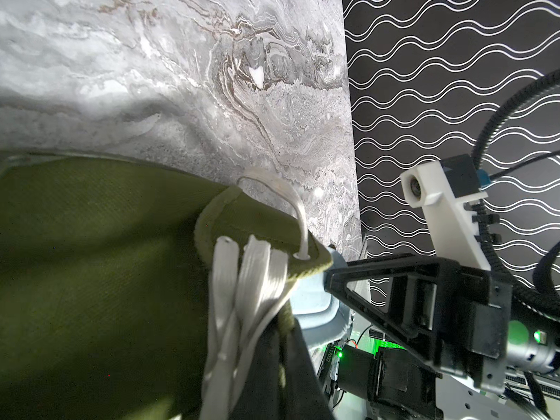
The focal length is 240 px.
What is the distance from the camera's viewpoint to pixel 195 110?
150mm

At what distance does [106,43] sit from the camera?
10.7 cm

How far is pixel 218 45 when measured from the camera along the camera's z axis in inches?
6.39

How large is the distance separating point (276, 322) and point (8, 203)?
0.341 feet

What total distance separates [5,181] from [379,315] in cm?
20.4

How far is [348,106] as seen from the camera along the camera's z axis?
1.406 feet

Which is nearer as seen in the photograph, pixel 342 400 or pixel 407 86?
pixel 342 400

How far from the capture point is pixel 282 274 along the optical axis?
91 mm

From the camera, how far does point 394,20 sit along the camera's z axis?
397 millimetres

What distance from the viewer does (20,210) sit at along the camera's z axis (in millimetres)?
87

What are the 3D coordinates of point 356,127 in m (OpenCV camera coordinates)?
(0.169, -0.172, 0.509)

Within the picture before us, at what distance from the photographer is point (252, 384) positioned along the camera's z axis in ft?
0.22

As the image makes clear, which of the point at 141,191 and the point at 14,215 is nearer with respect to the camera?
the point at 14,215

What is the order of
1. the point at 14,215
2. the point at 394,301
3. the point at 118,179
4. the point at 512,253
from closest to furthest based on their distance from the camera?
the point at 14,215, the point at 118,179, the point at 394,301, the point at 512,253

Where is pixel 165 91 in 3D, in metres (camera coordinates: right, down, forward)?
(-0.065, -0.064, 0.133)

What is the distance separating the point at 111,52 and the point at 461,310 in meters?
0.24

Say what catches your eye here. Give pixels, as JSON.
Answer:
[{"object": "white laces", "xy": [243, 276]}, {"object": "light-blue insole", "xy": [311, 301]}, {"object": "olive-green shoe", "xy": [61, 291]}]

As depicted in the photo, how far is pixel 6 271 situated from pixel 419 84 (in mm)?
543
